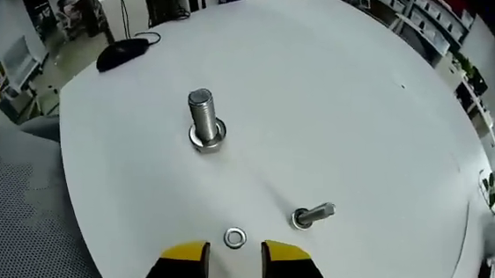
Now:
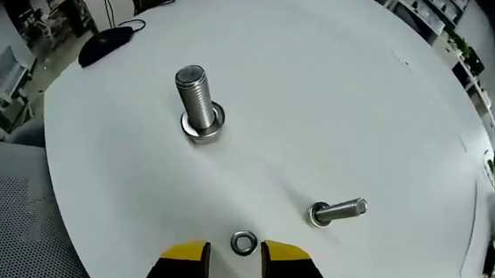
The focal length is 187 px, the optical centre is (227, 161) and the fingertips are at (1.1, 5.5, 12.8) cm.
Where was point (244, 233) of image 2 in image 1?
[235, 229]
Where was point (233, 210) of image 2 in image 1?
[228, 213]
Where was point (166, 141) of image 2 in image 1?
[175, 148]
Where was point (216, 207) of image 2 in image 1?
[214, 208]
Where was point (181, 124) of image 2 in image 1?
[189, 135]
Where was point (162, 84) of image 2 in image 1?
[173, 97]
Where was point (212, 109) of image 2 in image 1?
[216, 124]
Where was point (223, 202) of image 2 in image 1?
[220, 206]
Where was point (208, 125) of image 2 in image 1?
[211, 137]
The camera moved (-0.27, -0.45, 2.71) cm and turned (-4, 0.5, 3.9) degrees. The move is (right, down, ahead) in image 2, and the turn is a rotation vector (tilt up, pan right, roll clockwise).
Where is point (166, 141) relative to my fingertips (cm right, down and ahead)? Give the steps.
Same point in image 1: (175, 148)
Lens distortion: small
With the camera's turn undone = (175, 148) rotated by (4, -0.5, -3.9) degrees = (172, 138)
Parallax in x = 172 − 166 = 6 px, too small to triangulate
Estimated depth ≈ 16.1 cm
Right of the camera ≈ -5.5 cm
Down from the camera ≈ -1.8 cm
From the fingertips = (right, down, depth) − fingertips = (-5.5, -1.8, 16.1) − (1.1, 5.5, 12.8) = (-6.6, -7.3, 3.3) cm
Between the fingers? no
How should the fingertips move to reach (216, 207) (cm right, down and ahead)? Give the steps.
Same point in image 1: (214, 208)
Lens distortion: small
With the camera's turn undone = (214, 208) rotated by (4, -0.5, -3.9) degrees = (215, 195)
Parallax in y = 195 − 207 = -12 px
Pixels from centre = 195 − 161 = 34 px
Depth = (focal length × move down − pixels from centre × move ahead) / parallax = (187 × (-0.45) − 34 × 2.71) / (-12) = (-84.15 − 92.14) / (-12) = -176.29 / (-12) = 14.7 cm
Right of the camera = (x − centre x) × depth / focal length = (216 − 227) × 14.7 / 187 = -0.9 cm
Down from the camera = (y − centre y) × depth / focal length = (207 − 161) × 14.7 / 187 = 3.6 cm
From the fingertips = (right, down, depth) − fingertips = (-0.9, 3.6, 14.7) − (1.1, 5.5, 12.8) = (-2.0, -1.9, 1.9) cm
Between the fingers? no
